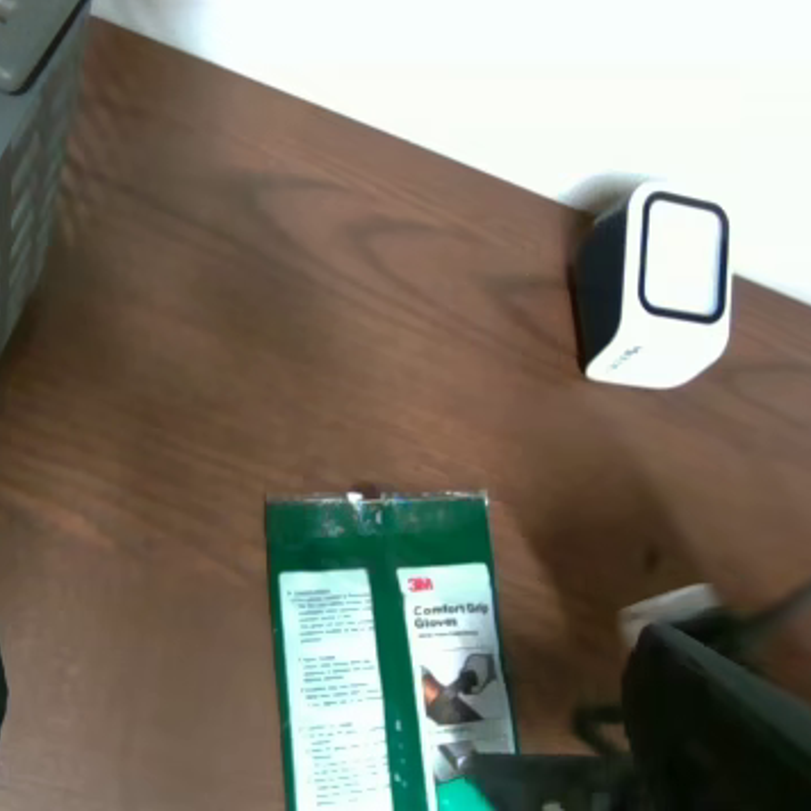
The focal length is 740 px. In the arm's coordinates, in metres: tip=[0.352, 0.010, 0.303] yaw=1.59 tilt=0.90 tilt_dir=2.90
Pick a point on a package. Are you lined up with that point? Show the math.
Package: pixel (381, 563)
Going straight down, the gripper lands at: (110, 703)
Offset right in the image ≈ 0.148 m
Offset up in the image ≈ 0.079 m
Image right, in the arm's axes = (cos(yaw), sin(yaw)) = (cos(1.59), sin(1.59)) = (-0.019, 1.000)
Image up, in the arm's axes = (-sin(yaw), cos(yaw)) = (-1.000, -0.019)
Move = offset right · image right + offset up · image up = 0.148 · (-0.019, 1.000) + 0.079 · (-1.000, -0.019) = (-0.082, 0.146) m
New position = tip + move = (0.352, 0.010) + (-0.082, 0.146) = (0.270, 0.156) m
Length of the move = √((-0.082)² + 0.146²) = 0.167 m
Lined up (within 0.02 m)? 0.167 ≥ 0.02, so no
